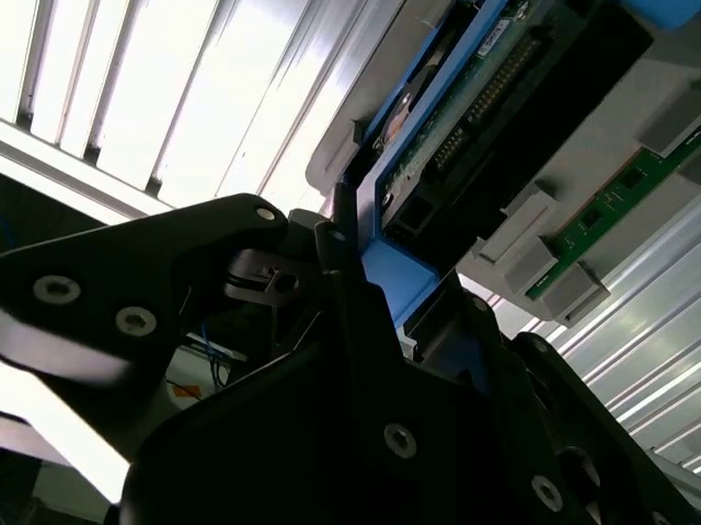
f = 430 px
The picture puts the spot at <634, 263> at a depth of 29.1 centimeters.
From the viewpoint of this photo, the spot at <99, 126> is 25.4 centimeters away.
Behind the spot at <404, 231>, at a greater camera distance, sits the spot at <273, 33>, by 11.0 centimeters.
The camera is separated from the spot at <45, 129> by 25.5 centimeters.
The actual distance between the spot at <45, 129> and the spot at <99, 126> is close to 3.3 centimeters.
